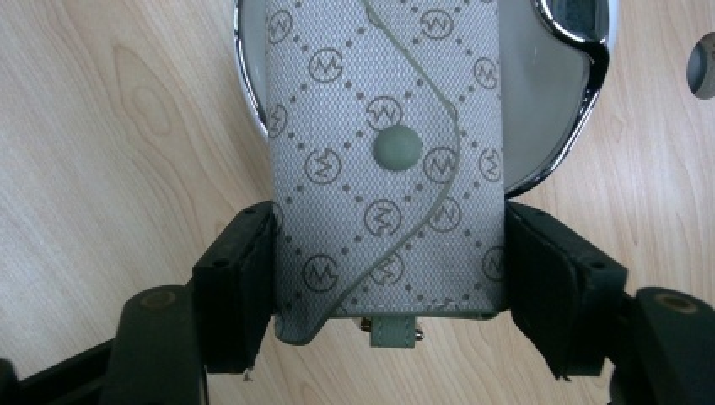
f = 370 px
Quick one: depth of the spot at (294, 247) in cm? Return JSON.
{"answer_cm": 7.7}
Depth reading at the pouch at pixel (385, 169) in cm? Return JSON.
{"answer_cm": 7.7}
Distance of the pouch at pixel (385, 169) relative to the spot at (209, 124) in cm? Return JSON.
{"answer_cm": 14.2}
camera to the spot at (530, 262) longer than camera to the spot at (69, 324)? Return JSON.
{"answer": false}
Distance of the spot at (209, 124) from the lens in cm? Return JSON.
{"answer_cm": 18.8}
